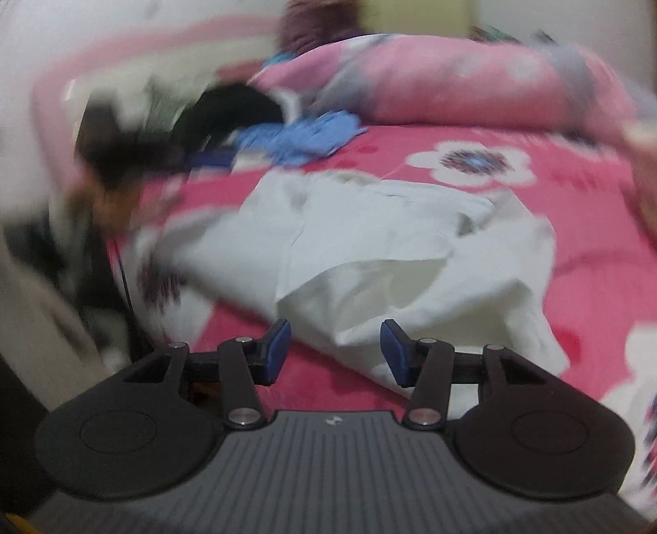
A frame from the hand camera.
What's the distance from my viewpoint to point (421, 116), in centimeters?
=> 70.7 cm
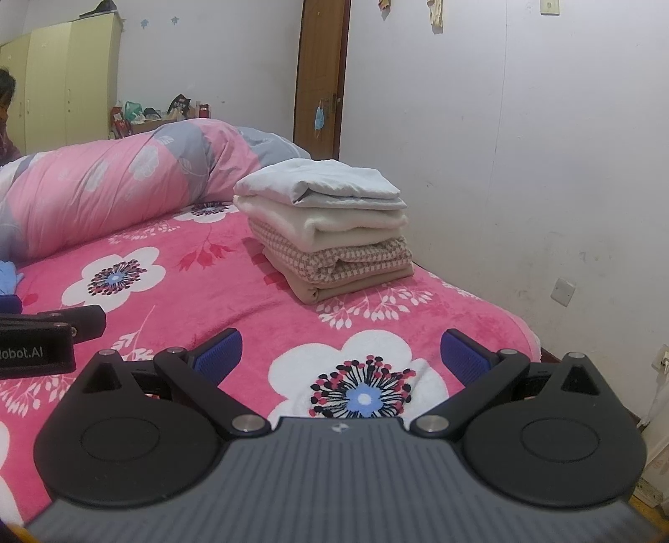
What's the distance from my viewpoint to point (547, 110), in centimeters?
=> 83.1 cm
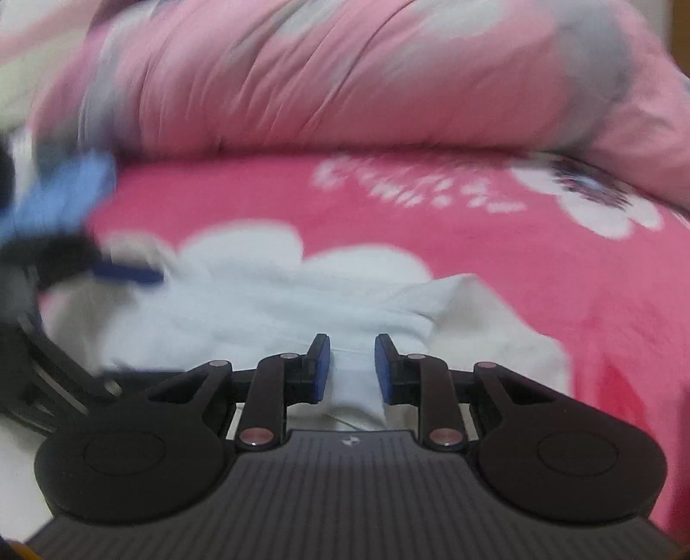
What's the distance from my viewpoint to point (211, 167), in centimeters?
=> 34.5 cm
